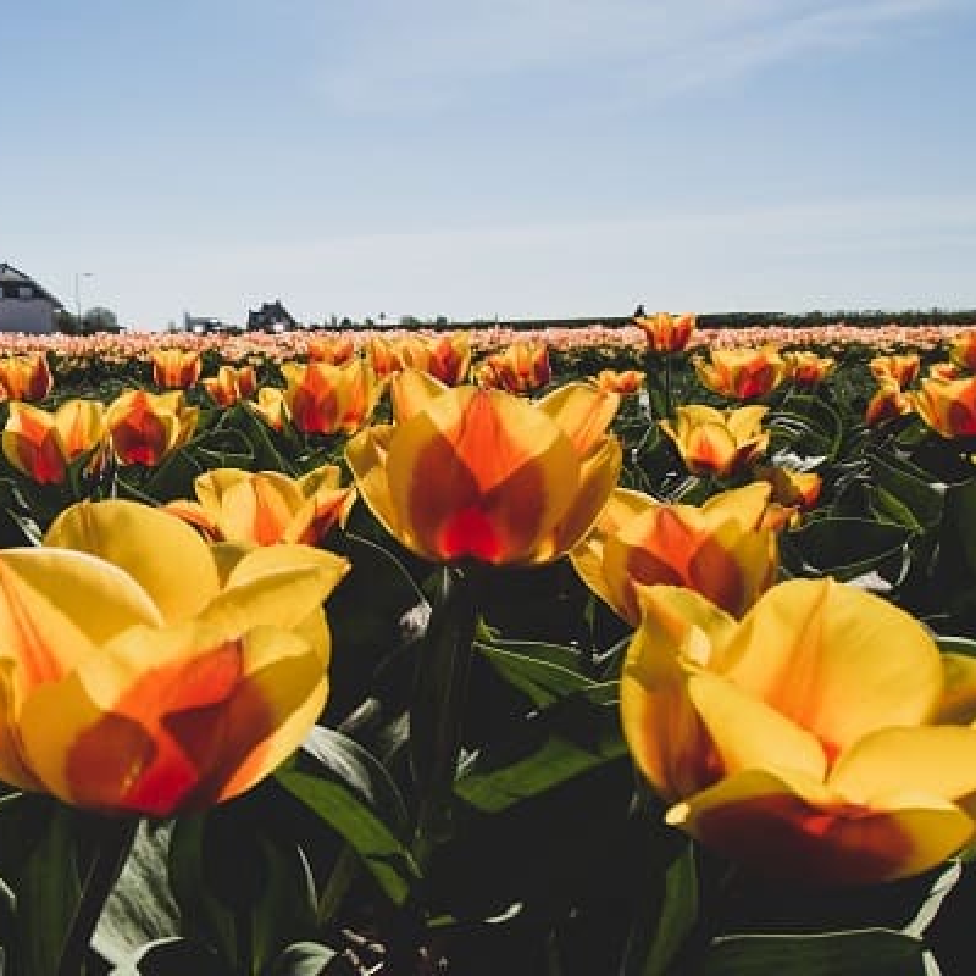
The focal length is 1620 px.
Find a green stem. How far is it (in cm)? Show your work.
Position in the image: (440, 708)
Opposite edges: (425, 864), (455, 567)
Size in the image = sqrt((455 - 425)**2 + (864 - 567)**2) = 299 px
Physical size ~ 8.9 cm
Depth = focal length * physical size / size in the image = 1620 * 8.9 / 299 = 48.2 cm
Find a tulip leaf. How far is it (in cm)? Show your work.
Position in the image: (355, 828)
Opposite edges: (289, 762), (411, 884)
Size in the image = sqrt((411 - 289)**2 + (884 - 762)**2) = 173 px
Physical size ~ 4.6 cm
Depth = focal length * physical size / size in the image = 1620 * 4.6 / 173 = 43.1 cm
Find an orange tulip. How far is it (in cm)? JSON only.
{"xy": [120, 657], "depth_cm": 34.2}
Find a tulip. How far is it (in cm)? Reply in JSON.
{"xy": [825, 735], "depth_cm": 38.3}
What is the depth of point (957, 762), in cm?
34.8
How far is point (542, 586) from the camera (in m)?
0.719
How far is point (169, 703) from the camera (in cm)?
35.2
